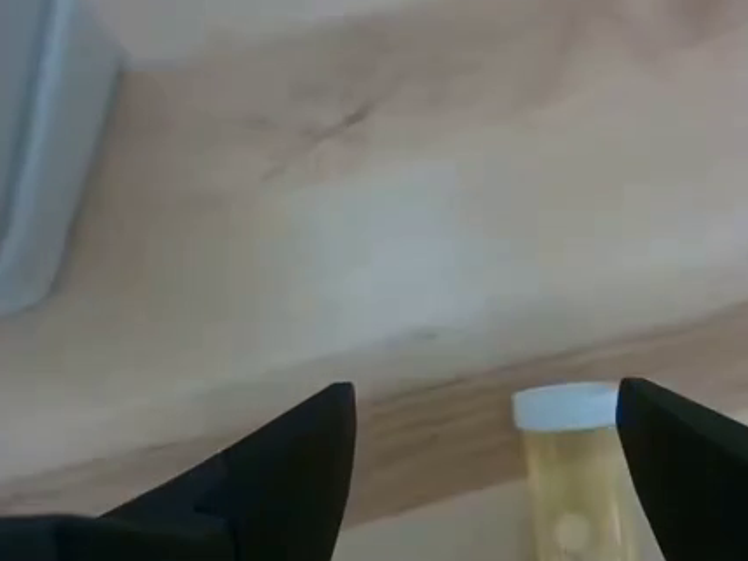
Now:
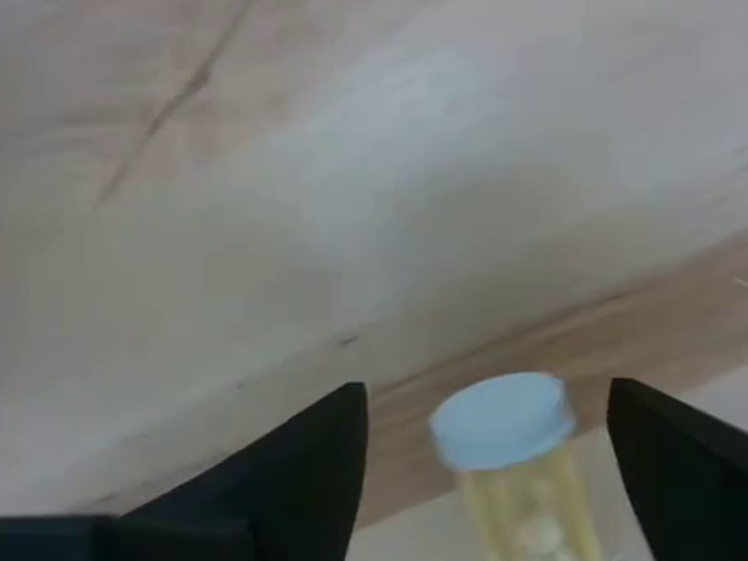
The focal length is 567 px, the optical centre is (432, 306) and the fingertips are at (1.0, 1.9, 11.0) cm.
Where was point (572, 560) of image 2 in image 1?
[606, 555]
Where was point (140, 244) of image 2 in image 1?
[275, 226]
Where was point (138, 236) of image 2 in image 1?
[276, 219]
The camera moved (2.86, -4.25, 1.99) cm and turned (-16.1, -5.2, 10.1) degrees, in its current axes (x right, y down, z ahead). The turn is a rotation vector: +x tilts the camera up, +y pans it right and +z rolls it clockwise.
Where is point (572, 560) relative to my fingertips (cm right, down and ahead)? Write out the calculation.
Same point in image 1: (606, 555)
Lens distortion: small
Corrected for the turn = (606, 555) rotated by (16.1, 5.2, -10.1) degrees = (676, 351)
Shift in y = 351 - 560 = -209 px
Pixels from centre = 351 - 306 = 45 px
Depth = (focal length * move down - pixels from centre * move ahead) / shift = (567 * (-4.25) - 45 * 1.99) / (-209) = (-2409.75 - 89.55) / (-209) = -2499.3 / (-209) = 12.0 cm
Right of the camera = (x - centre x) * depth / focal length = (572 - 432) * 12.0 / 567 = 3.0 cm
Down from the camera = (y - centre y) * depth / focal length = (560 - 306) * 12.0 / 567 = 5.4 cm
Offset = (right, down, depth) - fingertips = (3.0, 5.4, 12.0) - (1.0, 1.9, 11.0) = (2.0, 3.5, 1.0) cm
Would closing now pinch that exact spot? no
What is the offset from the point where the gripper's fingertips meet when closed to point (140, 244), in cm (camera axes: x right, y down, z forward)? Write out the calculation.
Same point in image 1: (275, 226)
Lens distortion: small
Corrected for the turn = (275, 226) rotated by (16.1, 5.2, -10.1) degrees = (293, 84)
Shift in y = 84 - 244 = -160 px
Pixels from centre = 84 - 306 = -222 px
Depth = (focal length * move down - pixels from centre * move ahead) / shift = (567 * (-4.25) - (-222) * 1.99) / (-160) = (-2409.75 - (-441.78)) / (-160) = -1967.97 / (-160) = 12.3 cm
Right of the camera = (x - centre x) * depth / focal length = (140 - 432) * 12.3 / 567 = -6.3 cm
Down from the camera = (y - centre y) * depth / focal length = (244 - 306) * 12.3 / 567 = -1.3 cm
Offset = (right, down, depth) - fingertips = (-6.3, -1.3, 12.3) - (1.0, 1.9, 11.0) = (-7.3, -3.2, 1.3) cm
Would closing now pinch that exact spot? no
